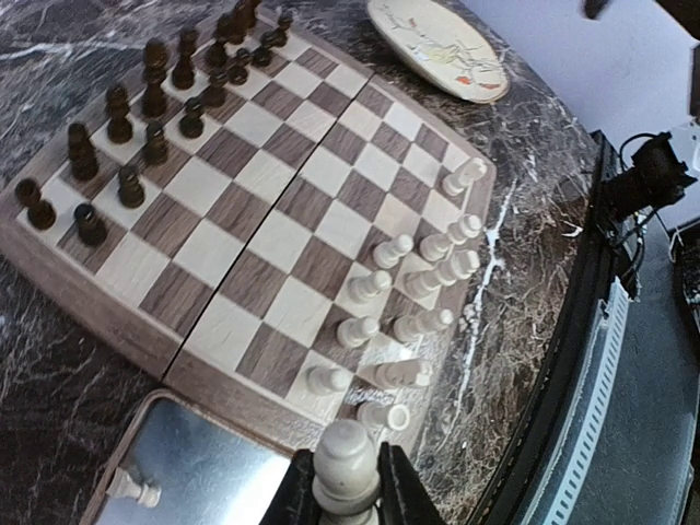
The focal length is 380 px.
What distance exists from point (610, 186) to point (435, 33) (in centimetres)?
33.1

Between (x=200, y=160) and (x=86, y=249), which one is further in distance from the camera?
(x=200, y=160)

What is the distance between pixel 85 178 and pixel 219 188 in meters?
0.08

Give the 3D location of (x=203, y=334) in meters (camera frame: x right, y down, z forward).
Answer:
(-0.069, 0.035, 0.179)

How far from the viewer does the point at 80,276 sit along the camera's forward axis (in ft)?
0.53

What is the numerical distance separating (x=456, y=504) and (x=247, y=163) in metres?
0.28

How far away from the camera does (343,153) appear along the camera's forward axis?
253 millimetres

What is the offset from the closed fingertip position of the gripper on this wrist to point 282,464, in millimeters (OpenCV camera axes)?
(-35, 60, 100)

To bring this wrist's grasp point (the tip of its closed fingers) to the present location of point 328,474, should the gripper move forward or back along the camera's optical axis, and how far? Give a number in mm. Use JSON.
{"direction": "back", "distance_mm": 26}

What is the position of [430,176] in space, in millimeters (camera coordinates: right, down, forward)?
(70, -68, 281)

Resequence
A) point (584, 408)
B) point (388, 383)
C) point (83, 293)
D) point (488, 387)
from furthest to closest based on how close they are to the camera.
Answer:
1. point (584, 408)
2. point (488, 387)
3. point (388, 383)
4. point (83, 293)

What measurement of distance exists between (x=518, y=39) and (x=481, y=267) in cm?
54.4

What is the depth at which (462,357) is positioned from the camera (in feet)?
0.88

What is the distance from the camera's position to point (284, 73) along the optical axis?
0.851ft

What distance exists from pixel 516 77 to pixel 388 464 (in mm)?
584

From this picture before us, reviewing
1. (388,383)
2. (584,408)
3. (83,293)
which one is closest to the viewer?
(83,293)

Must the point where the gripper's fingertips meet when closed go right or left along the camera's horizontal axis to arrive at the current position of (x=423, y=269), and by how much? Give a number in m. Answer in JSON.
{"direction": "right", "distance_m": 0.053}

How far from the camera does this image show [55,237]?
0.16m

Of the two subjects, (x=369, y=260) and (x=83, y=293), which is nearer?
(x=83, y=293)

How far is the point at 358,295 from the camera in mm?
220

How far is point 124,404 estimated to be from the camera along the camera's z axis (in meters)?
0.17

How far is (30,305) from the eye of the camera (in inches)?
6.44

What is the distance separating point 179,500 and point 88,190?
17.8cm

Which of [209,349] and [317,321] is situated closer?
[209,349]

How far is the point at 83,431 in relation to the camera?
156 millimetres

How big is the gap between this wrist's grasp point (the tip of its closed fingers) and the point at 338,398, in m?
0.10

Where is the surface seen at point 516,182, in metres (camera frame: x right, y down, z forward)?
(0.193, -0.090, 0.374)
